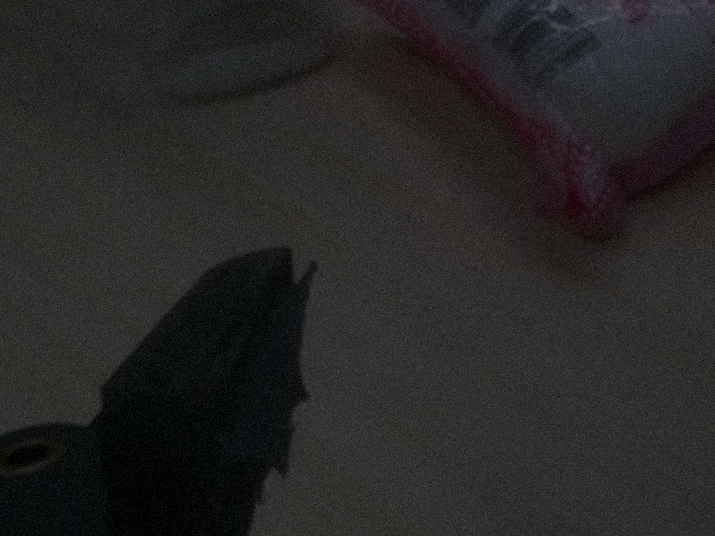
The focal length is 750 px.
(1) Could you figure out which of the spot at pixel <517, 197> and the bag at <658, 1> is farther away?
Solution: The spot at pixel <517, 197>.
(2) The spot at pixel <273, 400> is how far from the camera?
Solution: About 84 mm.
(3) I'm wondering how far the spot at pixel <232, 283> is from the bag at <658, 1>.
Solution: About 152 mm.
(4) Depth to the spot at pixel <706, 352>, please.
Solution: About 170 mm.
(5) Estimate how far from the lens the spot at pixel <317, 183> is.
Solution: About 240 mm.
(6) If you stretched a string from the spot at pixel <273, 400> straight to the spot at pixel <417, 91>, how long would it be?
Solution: About 196 mm.
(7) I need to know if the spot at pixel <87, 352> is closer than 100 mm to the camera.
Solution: No.
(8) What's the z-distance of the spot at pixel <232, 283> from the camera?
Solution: About 90 mm.
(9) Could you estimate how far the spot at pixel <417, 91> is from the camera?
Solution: About 262 mm.
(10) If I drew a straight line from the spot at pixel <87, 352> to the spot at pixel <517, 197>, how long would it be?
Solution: About 128 mm.
